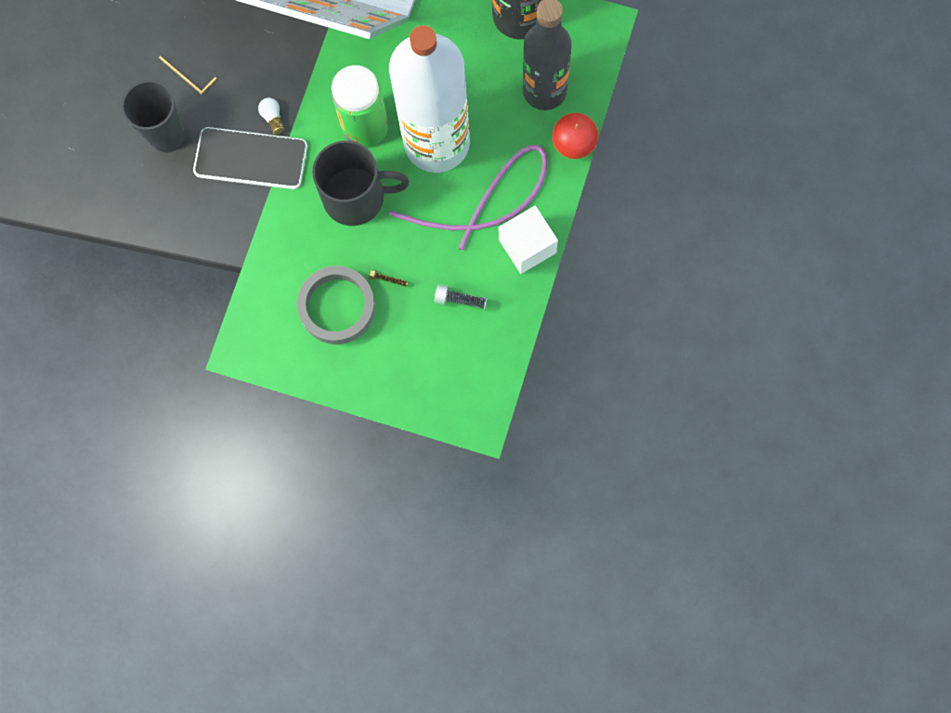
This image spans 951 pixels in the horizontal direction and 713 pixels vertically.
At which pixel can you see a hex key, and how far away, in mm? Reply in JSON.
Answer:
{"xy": [186, 79], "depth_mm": 1902}

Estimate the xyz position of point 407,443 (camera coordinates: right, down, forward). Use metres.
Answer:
(-0.118, 0.150, 2.426)

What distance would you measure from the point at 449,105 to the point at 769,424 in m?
1.011

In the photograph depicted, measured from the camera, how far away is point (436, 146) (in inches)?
69.84

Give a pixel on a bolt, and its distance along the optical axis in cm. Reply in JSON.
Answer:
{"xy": [387, 278], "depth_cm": 182.6}

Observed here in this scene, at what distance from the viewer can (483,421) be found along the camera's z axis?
179.0cm

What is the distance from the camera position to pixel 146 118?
1.858 m

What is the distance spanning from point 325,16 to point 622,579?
110.0cm

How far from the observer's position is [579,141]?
181.7cm

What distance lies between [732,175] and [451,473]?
2.404 feet

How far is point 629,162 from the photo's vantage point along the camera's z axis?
253.0 centimetres

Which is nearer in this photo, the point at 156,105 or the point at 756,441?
the point at 156,105

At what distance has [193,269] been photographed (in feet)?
8.217

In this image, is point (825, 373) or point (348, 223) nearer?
point (348, 223)

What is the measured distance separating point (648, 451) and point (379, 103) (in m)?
0.903

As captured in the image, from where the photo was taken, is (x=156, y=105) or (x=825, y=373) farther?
(x=825, y=373)

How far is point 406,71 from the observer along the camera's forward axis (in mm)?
1617

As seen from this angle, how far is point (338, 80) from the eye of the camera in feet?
5.752

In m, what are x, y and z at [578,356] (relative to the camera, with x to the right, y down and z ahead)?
(0.179, 0.001, 2.453)
